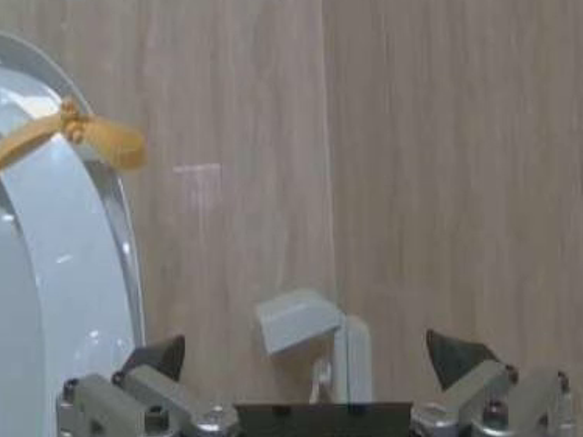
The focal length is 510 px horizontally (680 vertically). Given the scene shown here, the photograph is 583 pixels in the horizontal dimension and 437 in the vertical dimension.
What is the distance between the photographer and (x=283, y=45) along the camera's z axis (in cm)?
86.6

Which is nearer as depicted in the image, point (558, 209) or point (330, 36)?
point (558, 209)

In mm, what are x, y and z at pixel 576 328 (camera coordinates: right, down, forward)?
(213, 62, 378)

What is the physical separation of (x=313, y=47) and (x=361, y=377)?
0.43 metres

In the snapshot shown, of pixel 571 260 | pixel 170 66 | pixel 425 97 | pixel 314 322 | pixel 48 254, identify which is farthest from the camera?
pixel 170 66

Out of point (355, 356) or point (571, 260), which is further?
point (355, 356)

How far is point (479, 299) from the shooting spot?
1.629 feet

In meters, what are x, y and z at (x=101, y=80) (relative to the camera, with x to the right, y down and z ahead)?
(-0.302, -0.165, 0.792)

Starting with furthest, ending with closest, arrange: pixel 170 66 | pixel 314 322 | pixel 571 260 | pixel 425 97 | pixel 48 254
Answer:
pixel 170 66
pixel 314 322
pixel 425 97
pixel 48 254
pixel 571 260

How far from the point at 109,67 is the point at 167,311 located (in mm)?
305

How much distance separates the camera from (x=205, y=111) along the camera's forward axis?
827 millimetres

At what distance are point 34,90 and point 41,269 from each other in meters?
0.16

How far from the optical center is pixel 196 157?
819 millimetres

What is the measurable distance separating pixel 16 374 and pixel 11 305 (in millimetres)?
51

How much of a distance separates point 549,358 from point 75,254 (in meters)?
0.41

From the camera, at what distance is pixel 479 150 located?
1.604 ft

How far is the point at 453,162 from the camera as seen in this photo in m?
0.53

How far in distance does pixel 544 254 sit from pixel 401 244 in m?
0.24

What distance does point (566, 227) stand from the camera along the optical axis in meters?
0.38

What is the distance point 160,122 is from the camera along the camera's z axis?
80.9cm

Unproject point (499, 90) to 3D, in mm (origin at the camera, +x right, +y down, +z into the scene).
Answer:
(190, -87, 457)

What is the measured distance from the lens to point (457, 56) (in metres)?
0.52

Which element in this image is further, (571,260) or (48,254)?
(48,254)
